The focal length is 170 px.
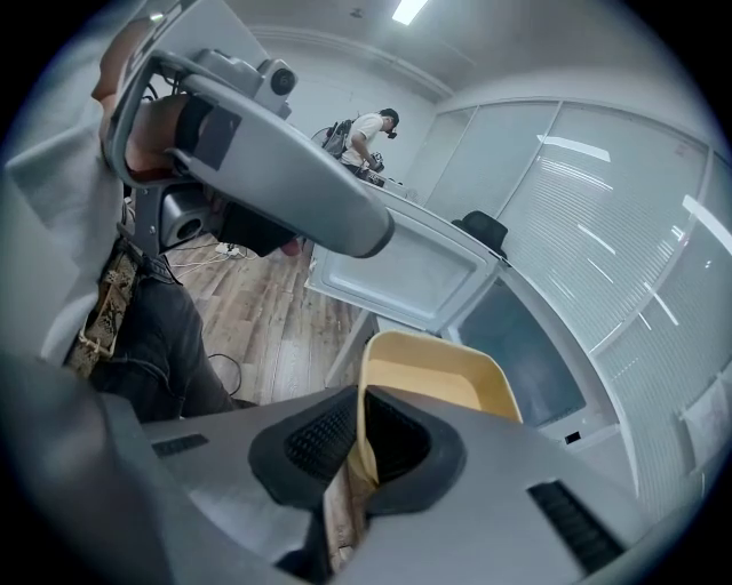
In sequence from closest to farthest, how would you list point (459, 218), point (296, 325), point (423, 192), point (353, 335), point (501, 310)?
point (501, 310) → point (353, 335) → point (296, 325) → point (459, 218) → point (423, 192)

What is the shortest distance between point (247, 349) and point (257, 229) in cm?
103.7

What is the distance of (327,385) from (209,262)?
1385 millimetres

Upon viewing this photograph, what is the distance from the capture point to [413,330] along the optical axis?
1.375 feet

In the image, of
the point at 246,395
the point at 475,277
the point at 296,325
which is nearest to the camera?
the point at 475,277

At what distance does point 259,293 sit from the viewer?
3.845 ft

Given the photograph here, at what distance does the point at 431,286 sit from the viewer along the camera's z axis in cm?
35.4

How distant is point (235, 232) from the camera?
0.360 ft

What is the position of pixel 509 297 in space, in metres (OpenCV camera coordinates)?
(0.342, 0.003, 0.344)

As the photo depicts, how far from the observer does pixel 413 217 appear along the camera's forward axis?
0.26m

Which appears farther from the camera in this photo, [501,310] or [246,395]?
[246,395]

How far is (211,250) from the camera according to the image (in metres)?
1.23

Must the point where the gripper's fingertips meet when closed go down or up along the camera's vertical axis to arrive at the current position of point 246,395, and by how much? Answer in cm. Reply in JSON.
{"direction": "down", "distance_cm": 44.9}

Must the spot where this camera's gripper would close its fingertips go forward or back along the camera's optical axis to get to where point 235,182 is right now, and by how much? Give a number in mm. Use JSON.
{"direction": "back", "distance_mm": 47}

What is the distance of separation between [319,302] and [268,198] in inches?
52.81

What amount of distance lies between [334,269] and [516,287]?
1.153 ft

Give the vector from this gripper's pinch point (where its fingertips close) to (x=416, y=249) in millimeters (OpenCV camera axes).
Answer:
(100, -140, 201)

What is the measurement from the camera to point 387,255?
0.32 metres

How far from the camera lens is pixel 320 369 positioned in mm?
973

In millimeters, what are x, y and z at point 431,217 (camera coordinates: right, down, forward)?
(108, -130, 260)

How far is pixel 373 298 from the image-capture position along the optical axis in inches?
14.75

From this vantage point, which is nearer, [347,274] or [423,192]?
[347,274]

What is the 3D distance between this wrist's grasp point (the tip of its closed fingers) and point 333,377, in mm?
816

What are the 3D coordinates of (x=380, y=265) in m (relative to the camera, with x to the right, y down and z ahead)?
(0.027, -0.061, 0.335)

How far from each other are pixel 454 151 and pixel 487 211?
42.05 inches

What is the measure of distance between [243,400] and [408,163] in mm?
3449

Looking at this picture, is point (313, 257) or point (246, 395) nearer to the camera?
point (313, 257)
